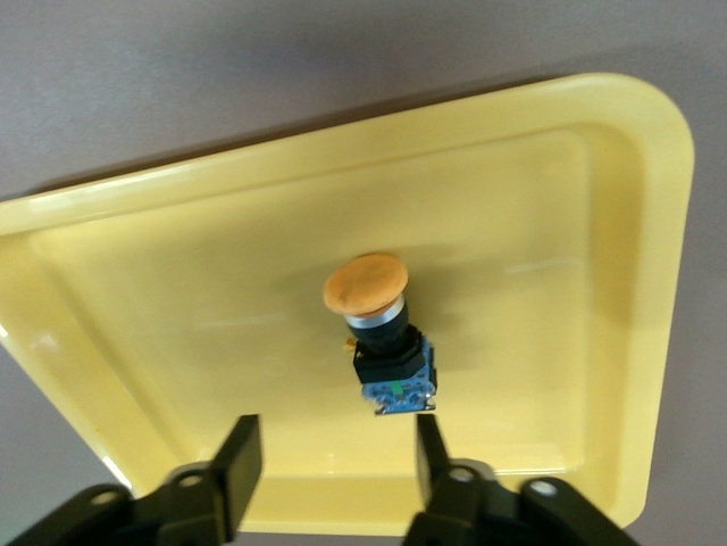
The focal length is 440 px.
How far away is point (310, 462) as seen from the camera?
12.29 inches

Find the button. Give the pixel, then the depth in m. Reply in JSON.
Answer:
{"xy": [382, 331], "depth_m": 0.197}

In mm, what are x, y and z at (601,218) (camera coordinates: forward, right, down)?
(183, 99, -23)

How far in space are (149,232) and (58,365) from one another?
111 millimetres

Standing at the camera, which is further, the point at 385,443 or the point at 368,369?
the point at 385,443

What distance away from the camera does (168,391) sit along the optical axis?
292 mm

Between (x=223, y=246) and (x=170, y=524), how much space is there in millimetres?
152

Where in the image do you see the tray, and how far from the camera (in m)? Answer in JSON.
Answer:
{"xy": [590, 228], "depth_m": 0.189}

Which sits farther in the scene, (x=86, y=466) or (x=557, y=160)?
(x=86, y=466)

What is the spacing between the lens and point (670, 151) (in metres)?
0.149

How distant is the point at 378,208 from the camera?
0.200m

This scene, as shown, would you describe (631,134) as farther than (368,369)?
No

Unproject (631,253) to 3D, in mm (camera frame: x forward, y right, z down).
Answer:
(175, 106, -9)

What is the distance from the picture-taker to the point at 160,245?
22.8cm

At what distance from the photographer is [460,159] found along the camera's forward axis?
0.182 metres

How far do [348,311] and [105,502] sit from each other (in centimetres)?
11.0

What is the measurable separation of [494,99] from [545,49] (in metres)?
0.028

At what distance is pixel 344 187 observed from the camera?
0.643ft

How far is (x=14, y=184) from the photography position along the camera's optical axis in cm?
22.0
